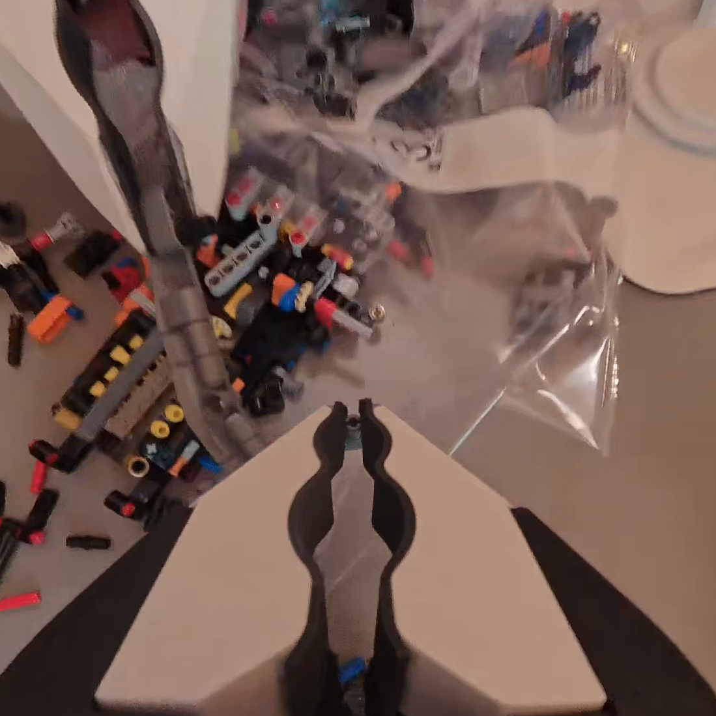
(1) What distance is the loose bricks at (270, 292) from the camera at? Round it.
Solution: 10 inches
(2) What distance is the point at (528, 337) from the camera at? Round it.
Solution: 10 inches
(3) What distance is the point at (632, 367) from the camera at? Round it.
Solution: 10 inches
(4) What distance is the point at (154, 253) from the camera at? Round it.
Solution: 5 inches
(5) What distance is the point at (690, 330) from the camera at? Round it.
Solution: 10 inches
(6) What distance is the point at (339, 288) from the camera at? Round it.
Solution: 9 inches
